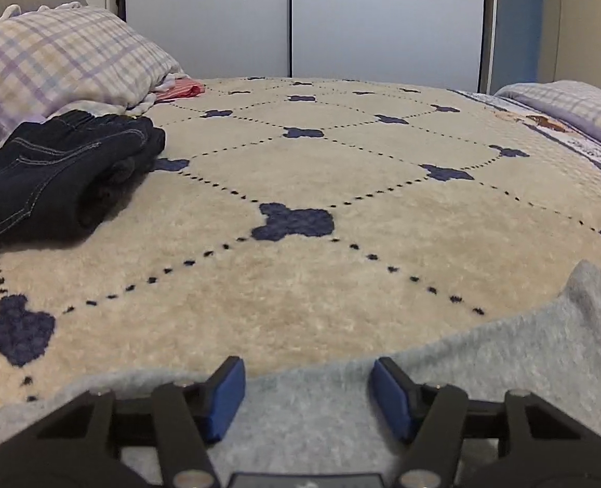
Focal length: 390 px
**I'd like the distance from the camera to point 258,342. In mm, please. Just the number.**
170

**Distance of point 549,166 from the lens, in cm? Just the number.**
45.8

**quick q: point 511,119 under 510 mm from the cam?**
No.

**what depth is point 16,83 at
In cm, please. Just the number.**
46.1

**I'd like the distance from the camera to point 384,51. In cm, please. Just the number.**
150.7

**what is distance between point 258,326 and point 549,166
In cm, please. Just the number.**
48.6

